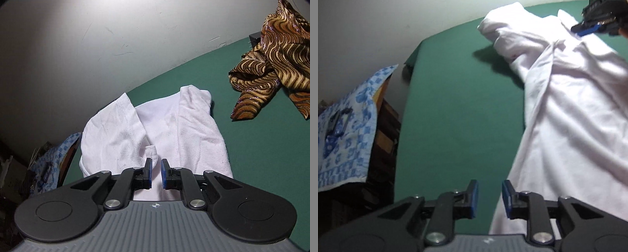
the green worktop at 455,104 camera depth (inches) = 13
the white shirt at 583,113 / the green worktop at 455,104 distance (inches) = 9
closer to camera (the spot at pixel 559,139 vs the spot at pixel 363,178) = spot at pixel 559,139
the spot at pixel 542,156 depth (from camera) (inches) = 8
